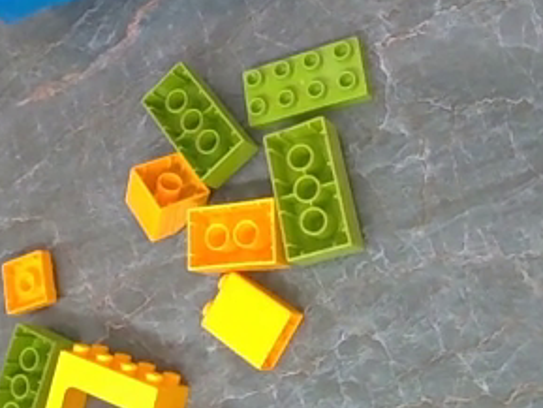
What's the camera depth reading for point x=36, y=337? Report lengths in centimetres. 41 cm
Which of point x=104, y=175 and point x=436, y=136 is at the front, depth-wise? Point x=436, y=136
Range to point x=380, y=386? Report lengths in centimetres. 34 cm
